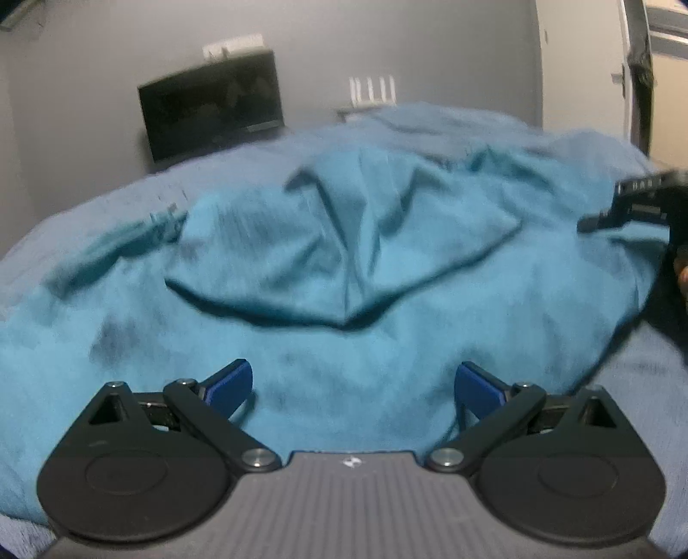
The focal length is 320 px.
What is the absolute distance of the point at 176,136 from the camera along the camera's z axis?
4.900 feet

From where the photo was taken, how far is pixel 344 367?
0.593ft

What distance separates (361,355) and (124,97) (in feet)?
7.146

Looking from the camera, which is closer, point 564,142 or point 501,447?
point 501,447

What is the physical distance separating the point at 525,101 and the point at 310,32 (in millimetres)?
1902

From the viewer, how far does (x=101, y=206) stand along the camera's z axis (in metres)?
0.612

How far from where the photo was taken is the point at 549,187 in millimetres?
343

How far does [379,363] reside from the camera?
18.3 cm

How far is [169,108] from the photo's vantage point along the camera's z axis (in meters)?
1.386

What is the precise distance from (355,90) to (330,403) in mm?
2106

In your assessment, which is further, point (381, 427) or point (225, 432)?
point (381, 427)

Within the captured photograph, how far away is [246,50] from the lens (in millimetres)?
1469

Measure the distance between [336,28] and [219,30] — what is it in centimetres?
73.8

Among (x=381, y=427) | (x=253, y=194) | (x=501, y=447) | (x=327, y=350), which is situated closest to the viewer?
(x=501, y=447)

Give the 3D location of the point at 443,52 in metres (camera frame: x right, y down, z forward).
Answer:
(0.670, -1.710, 1.770)

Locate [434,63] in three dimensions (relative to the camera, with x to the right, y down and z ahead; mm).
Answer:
(601, -1608, 1810)

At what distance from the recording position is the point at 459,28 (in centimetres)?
168.9
